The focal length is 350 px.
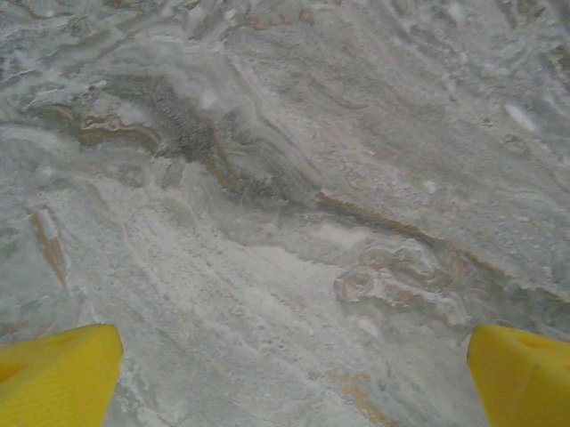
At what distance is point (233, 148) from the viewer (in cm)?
24.6

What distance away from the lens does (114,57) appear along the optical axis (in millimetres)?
245

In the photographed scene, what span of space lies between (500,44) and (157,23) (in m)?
0.29

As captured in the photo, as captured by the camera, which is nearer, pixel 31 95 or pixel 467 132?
pixel 31 95

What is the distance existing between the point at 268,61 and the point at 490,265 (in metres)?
0.23

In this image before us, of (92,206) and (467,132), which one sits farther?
(467,132)

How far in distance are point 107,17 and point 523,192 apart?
34.8 centimetres

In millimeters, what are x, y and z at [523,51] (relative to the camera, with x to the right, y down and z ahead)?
(214, -149, 315)

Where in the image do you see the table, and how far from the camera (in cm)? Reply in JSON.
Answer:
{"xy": [266, 177], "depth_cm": 24.6}

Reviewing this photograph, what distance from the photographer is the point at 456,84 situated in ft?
0.96

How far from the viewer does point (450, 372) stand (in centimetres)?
24.0

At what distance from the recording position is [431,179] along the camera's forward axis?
270 millimetres

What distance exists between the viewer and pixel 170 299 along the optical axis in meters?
0.22

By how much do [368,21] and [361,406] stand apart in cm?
29.5

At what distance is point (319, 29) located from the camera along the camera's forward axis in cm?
28.0

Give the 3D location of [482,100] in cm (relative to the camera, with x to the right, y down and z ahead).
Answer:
(16.4, -9.7, 29.5)

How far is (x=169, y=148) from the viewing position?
238mm

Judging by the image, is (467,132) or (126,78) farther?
(467,132)
